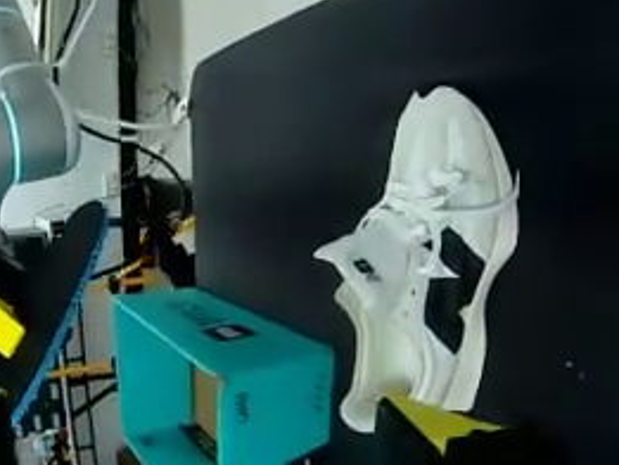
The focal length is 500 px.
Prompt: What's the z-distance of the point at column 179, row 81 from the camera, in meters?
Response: 2.659 meters

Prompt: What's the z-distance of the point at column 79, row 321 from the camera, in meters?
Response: 3.073 meters

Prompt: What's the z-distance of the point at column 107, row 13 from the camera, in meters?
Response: 3.069 meters

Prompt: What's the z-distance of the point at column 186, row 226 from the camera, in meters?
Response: 2.597 meters

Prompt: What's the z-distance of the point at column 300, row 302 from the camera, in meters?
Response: 0.645 meters

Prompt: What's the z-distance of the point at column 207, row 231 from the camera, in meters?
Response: 0.846 meters

